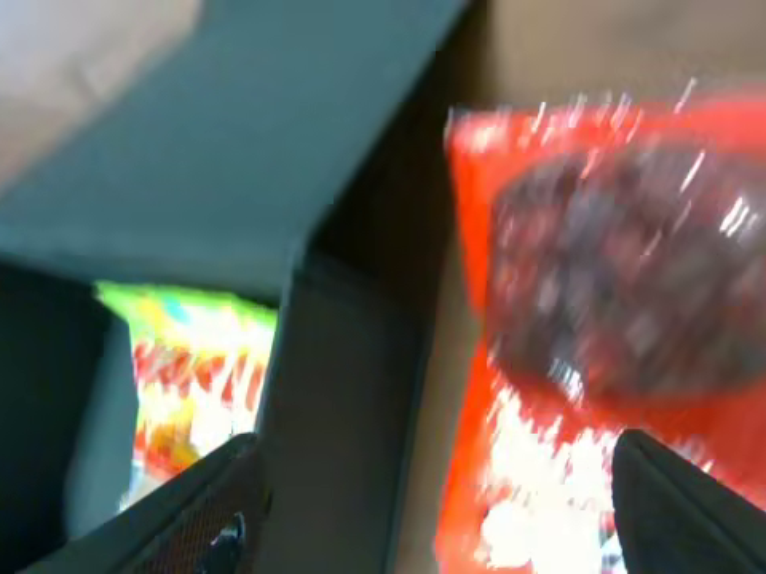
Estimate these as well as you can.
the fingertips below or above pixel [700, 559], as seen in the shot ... Above
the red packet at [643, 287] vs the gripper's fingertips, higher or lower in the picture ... Higher
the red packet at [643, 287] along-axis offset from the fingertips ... 61 mm
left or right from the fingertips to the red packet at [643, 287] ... Right
